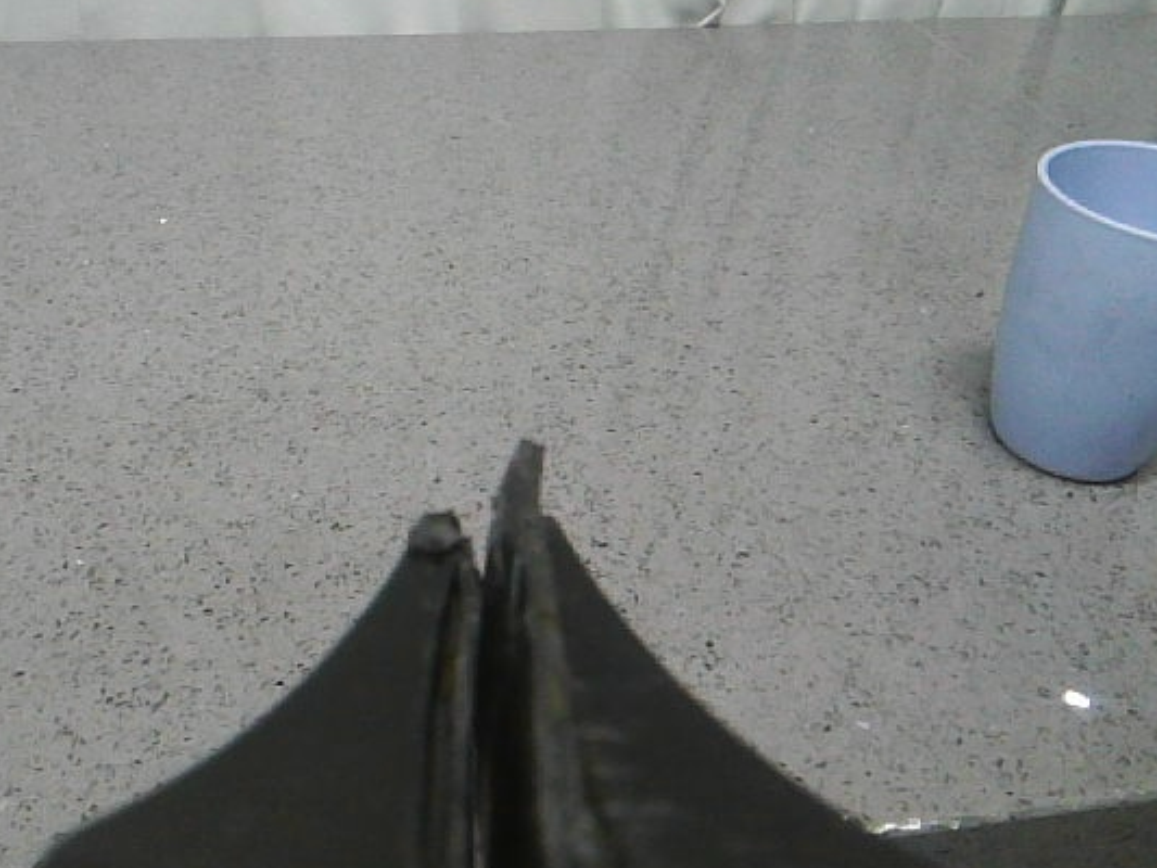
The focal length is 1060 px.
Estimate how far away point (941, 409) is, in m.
0.423
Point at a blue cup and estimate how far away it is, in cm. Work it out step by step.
Position in the image: (1101, 324)
Opposite edges: (1090, 142), (1090, 482)
Size in the image = 482 - 142 = 340 px
True size ≈ 12.0 cm
Distance from the camera = focal length · true size / size in the image = 1060 · 12.0 / 340 = 37.4 cm
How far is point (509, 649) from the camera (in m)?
0.099
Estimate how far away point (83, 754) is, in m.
0.290
